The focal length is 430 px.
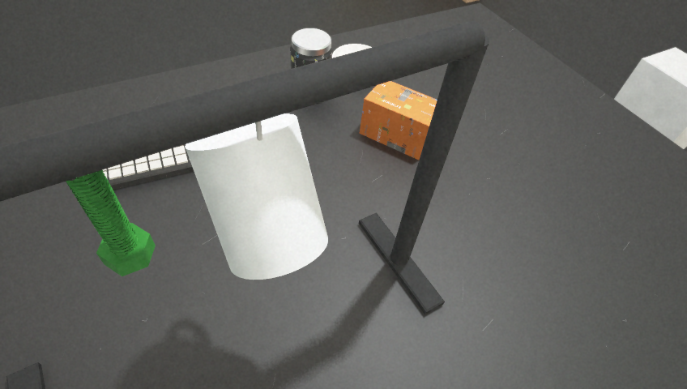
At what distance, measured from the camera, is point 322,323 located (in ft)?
1.735

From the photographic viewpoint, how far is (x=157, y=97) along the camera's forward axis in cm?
77.4

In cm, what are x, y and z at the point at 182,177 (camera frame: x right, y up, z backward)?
(-24.7, 2.7, -66.1)

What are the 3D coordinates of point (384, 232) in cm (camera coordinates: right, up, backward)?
(5.8, -5.3, -60.9)

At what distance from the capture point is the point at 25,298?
1.709ft

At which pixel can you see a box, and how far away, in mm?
(397, 117), 685 mm

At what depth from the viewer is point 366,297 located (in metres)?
0.555

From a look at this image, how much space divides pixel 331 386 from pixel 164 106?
1.215ft

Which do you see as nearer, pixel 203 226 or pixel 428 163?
pixel 428 163

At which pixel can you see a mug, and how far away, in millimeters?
[261,198], 303 millimeters

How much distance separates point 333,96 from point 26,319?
47.7cm

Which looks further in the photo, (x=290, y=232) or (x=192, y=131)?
(x=290, y=232)

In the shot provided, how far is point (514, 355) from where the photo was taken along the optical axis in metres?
0.522

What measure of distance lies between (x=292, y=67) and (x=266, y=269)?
515mm

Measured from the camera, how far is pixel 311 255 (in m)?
0.335

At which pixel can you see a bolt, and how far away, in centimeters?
[113, 225], 27.6 centimeters

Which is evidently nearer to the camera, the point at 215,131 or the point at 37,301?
the point at 215,131

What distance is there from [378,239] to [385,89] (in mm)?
263

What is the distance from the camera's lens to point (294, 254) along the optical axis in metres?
0.325

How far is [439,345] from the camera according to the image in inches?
20.56
